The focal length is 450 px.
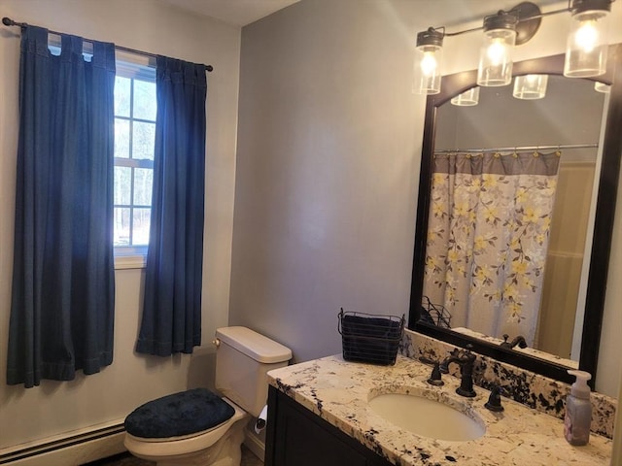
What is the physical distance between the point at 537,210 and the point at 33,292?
2.07m

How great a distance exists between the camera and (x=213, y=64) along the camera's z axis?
2.57 meters

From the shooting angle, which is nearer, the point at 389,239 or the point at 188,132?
the point at 389,239

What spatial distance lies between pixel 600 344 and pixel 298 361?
53.9 inches

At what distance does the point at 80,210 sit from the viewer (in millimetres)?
2135

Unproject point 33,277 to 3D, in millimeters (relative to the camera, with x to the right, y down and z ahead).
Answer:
(-1244, 198, 2010)

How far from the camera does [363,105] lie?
1.88m

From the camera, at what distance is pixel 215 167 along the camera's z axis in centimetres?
264

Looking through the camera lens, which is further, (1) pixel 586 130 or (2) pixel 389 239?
(2) pixel 389 239

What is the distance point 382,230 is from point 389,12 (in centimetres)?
87

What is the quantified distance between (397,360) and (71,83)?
188cm

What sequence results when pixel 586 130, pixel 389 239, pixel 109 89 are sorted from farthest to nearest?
pixel 109 89, pixel 389 239, pixel 586 130

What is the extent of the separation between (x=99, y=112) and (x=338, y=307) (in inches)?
57.4

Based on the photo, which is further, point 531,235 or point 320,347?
point 320,347

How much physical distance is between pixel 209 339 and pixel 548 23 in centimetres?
230

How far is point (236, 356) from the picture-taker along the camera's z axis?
2.29 m

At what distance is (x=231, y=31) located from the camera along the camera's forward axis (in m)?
2.62

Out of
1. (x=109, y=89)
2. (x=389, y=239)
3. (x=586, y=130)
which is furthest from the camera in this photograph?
(x=109, y=89)

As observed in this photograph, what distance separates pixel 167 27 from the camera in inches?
94.0

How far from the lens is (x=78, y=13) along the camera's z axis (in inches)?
82.7

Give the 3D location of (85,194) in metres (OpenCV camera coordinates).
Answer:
(-1.08, -0.18, 2.14)

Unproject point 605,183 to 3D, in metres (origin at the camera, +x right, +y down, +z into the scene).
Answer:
(0.80, -0.14, 1.22)

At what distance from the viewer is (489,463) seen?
3.48 feet
